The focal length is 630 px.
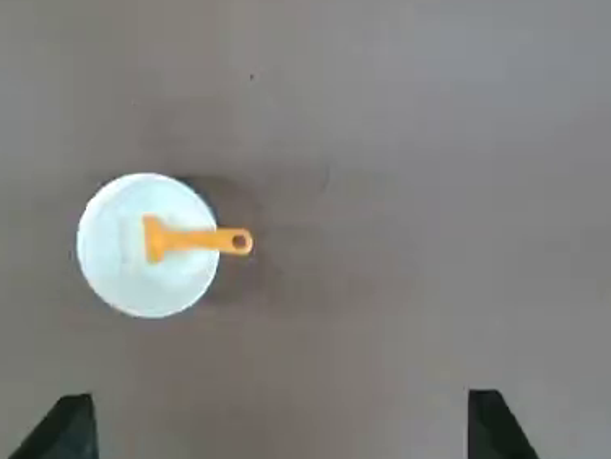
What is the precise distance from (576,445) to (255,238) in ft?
1.11

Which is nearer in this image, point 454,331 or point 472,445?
point 472,445

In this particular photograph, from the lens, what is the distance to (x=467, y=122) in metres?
0.52

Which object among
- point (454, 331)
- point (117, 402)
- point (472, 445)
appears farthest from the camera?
point (117, 402)

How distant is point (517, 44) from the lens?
50.6cm

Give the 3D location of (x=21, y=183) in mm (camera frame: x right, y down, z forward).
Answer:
(-254, -42, 567)

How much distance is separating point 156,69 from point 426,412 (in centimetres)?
38.6

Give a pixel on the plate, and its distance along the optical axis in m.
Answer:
[134,254], 0.559 m

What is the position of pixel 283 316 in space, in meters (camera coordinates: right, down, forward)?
(-0.019, 0.076, 0.571)

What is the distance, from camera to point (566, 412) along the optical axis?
0.56 m

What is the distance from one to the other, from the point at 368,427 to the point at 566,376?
0.595ft

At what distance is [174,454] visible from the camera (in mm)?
606

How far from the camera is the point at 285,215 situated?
552 mm

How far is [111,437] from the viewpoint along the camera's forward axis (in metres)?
0.61

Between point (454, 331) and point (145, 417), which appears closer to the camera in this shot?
point (454, 331)

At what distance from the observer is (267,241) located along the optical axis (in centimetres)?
55.8

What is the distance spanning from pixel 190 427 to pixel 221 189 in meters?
0.22

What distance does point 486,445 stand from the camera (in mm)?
123
